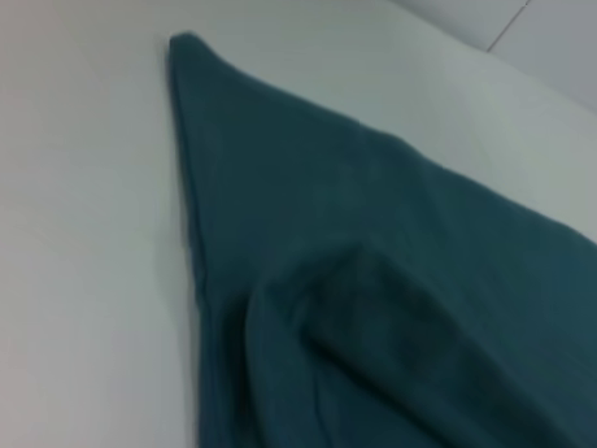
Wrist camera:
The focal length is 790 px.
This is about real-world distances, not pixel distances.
The segment joining the spot at pixel (409, 301) and the spot at pixel (497, 31) has a length of 24.0 in.
Between the spot at pixel (353, 35) and the spot at pixel (341, 446), the distance is 18.8 in.
In the real scene, the spot at pixel (563, 38) and the spot at pixel (434, 377) are separated by 27.4 in, point to point.
